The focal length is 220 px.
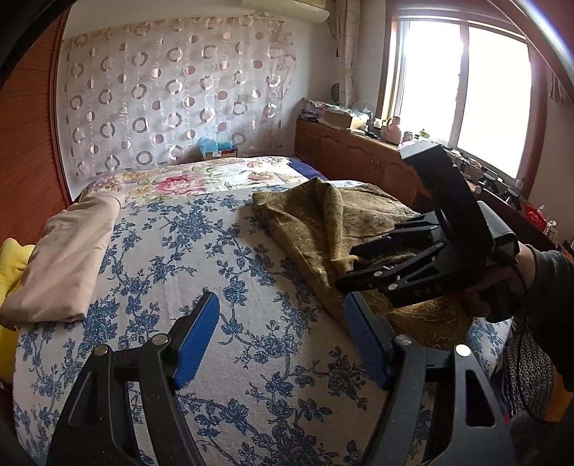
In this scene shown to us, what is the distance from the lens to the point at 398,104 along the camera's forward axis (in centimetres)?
150.7

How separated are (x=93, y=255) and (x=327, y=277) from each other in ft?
0.855

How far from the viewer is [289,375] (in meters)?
0.144

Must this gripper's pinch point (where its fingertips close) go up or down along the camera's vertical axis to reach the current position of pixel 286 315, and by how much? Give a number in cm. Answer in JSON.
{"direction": "down", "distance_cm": 3.0}

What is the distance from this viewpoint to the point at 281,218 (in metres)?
0.281

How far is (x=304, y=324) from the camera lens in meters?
0.185

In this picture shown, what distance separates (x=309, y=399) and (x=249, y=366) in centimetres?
5.1

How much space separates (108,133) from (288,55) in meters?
1.764

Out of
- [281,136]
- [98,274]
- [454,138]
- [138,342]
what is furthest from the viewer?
[281,136]

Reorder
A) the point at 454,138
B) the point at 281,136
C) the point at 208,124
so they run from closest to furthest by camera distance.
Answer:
1. the point at 454,138
2. the point at 208,124
3. the point at 281,136

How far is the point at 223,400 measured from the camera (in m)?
0.120

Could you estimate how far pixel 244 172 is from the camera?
1.213m

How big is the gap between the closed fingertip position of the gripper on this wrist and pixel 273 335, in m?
0.059

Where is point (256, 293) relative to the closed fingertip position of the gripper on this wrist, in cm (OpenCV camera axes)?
(-2.3, 1.4, 7.6)

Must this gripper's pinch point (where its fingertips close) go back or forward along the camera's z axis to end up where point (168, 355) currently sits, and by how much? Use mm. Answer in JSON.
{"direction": "back", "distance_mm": 63}

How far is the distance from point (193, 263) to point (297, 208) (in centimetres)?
15.7

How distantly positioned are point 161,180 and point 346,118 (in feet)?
4.717

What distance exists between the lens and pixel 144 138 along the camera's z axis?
57.60 inches

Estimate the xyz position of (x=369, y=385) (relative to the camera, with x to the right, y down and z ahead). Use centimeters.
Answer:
(6.9, 11.2, 13.8)

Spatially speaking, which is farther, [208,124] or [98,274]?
[208,124]

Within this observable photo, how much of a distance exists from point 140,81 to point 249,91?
97.8cm

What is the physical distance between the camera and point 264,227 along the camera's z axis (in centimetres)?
29.8

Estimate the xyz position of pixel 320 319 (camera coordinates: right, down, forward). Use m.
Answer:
(0.035, 0.070, 0.190)

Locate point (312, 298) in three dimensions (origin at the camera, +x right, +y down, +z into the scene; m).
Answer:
(0.030, 0.055, 0.209)

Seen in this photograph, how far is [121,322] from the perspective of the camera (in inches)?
5.97

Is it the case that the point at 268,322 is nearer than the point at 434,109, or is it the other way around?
the point at 268,322

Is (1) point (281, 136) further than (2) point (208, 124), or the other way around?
(1) point (281, 136)
